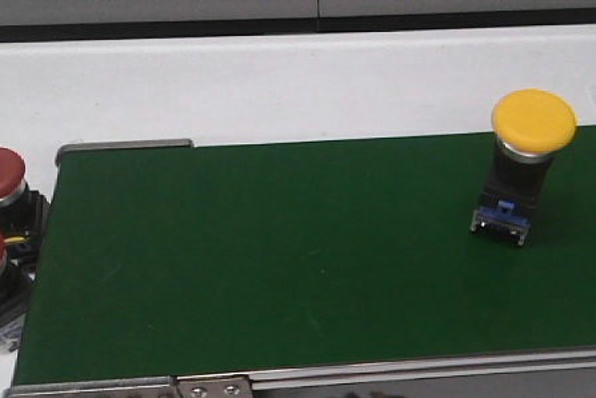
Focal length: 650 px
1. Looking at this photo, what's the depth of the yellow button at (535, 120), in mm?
296 mm
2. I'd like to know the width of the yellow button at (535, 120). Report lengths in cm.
3.7 cm
